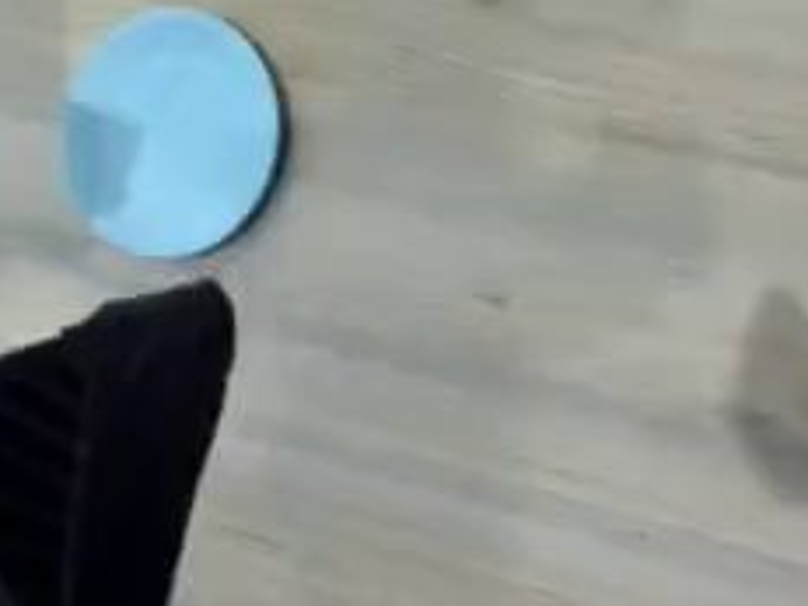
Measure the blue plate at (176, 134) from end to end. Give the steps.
Real span: about 11.6 cm
Edge pixels: (174, 8), (174, 260)
Span in the image = 260 - 8 = 252 px
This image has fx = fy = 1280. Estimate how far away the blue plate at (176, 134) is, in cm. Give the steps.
Depth = focal length * real span / span in the image = 1280 * 11.6 / 252 = 58.9 cm
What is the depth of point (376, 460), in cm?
55.2
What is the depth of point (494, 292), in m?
0.54
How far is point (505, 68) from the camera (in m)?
0.54
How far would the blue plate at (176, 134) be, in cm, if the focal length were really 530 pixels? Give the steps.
Depth = focal length * real span / span in the image = 530 * 11.6 / 252 = 24.4 cm
